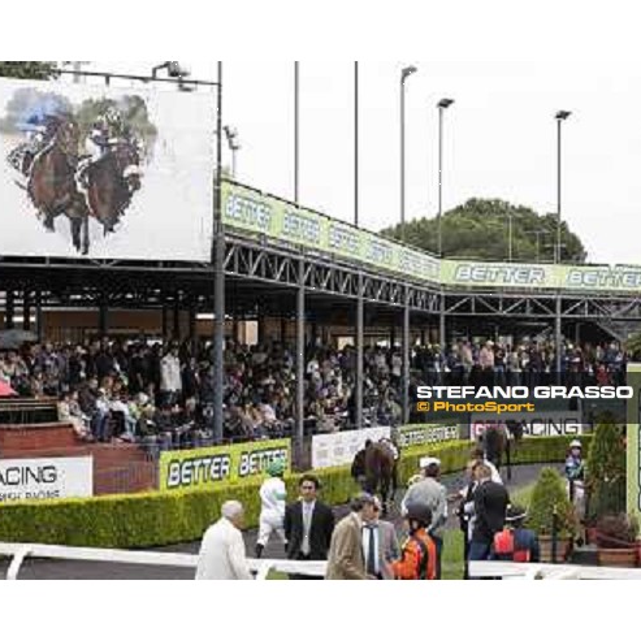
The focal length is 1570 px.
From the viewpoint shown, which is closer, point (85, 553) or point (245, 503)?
point (85, 553)

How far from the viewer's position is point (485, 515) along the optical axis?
13.1 m

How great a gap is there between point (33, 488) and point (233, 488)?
3.44 metres

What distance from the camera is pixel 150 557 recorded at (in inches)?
385

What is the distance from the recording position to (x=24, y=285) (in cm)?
2988

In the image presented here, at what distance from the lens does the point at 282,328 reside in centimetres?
4038

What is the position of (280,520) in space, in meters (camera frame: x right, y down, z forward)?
(-0.38, 1.90, 14.90)

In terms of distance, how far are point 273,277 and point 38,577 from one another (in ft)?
46.2

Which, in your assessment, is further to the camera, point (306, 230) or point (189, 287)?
point (189, 287)

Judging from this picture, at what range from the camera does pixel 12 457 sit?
1937cm

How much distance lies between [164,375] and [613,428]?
26.8ft

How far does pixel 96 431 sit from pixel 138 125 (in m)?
4.29

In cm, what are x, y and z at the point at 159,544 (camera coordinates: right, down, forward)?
(-199, 275, 1931)

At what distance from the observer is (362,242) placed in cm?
2895

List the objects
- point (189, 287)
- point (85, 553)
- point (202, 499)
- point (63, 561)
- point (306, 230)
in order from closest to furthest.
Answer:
point (85, 553) → point (63, 561) → point (202, 499) → point (306, 230) → point (189, 287)

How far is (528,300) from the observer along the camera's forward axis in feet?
125

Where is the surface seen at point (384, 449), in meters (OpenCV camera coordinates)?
(0.86, 1.73, 21.03)

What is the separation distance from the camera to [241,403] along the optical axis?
26150mm

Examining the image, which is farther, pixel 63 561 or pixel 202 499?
pixel 202 499

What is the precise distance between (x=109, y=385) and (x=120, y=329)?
66.5ft

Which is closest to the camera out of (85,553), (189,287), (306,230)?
(85,553)

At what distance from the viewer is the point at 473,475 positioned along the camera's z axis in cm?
1365

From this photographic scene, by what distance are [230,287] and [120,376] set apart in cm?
602
